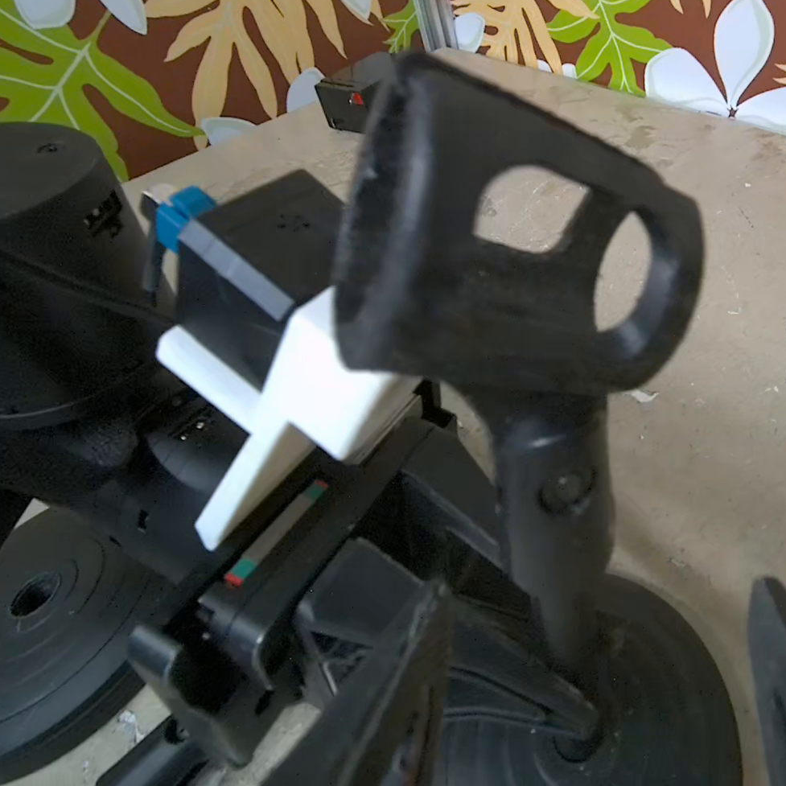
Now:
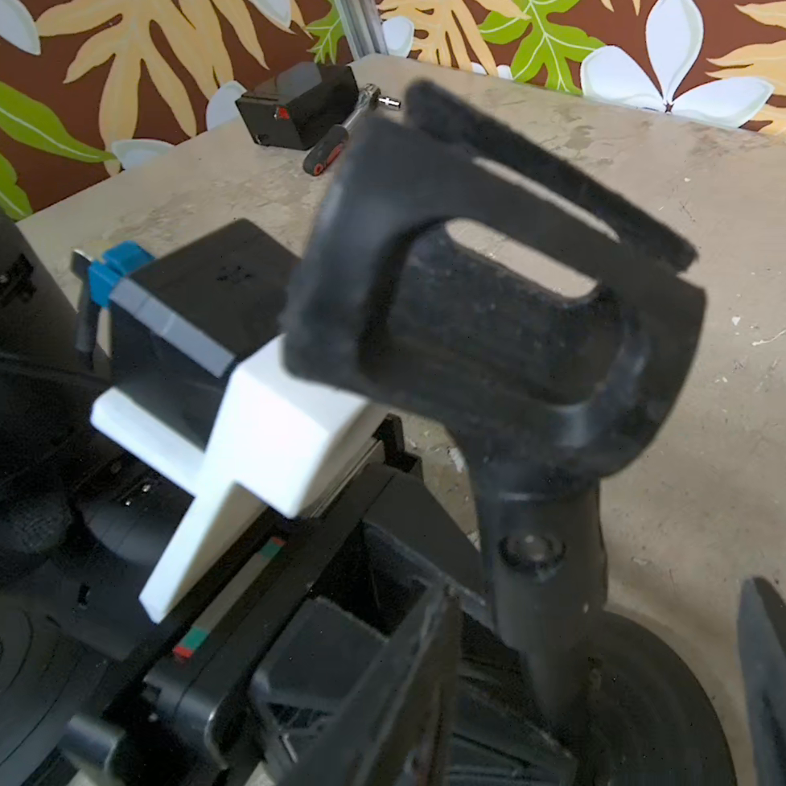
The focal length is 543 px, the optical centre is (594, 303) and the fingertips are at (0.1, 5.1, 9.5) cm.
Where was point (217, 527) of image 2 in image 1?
[270, 463]
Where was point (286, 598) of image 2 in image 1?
[329, 537]
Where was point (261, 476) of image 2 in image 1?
[312, 417]
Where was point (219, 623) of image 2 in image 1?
[267, 555]
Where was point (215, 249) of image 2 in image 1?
[275, 198]
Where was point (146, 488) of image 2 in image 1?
[200, 425]
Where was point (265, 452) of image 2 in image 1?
[318, 394]
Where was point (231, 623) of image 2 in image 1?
[278, 557]
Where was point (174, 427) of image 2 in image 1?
[233, 367]
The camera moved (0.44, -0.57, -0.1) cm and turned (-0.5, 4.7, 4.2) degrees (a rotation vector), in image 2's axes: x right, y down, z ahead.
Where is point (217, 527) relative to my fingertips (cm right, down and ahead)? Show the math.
Same point in image 1: (270, 463)
Lens distortion: small, but non-square pixels can throw off triangulation
Depth by eye ≈ 11.5 cm
Right of the camera ≈ -8.0 cm
Down from the camera ≈ 4.4 cm
Offset = (right, down, depth) - fingertips = (-8.0, 4.4, 11.5) - (0.1, 5.1, 9.5) = (-8.1, -0.7, 2.0) cm
Between the fingers? no
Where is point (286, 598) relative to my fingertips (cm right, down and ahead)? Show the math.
Same point in image 1: (329, 537)
Lens distortion: small, but non-square pixels can throw off triangulation
Depth by eye ≈ 13.6 cm
Right of the camera ≈ -7.7 cm
Down from the camera ≈ 6.9 cm
Offset = (right, down, depth) - fingertips = (-7.7, 6.9, 13.6) - (0.1, 5.1, 9.5) = (-7.8, 1.8, 4.1) cm
Between the fingers? no
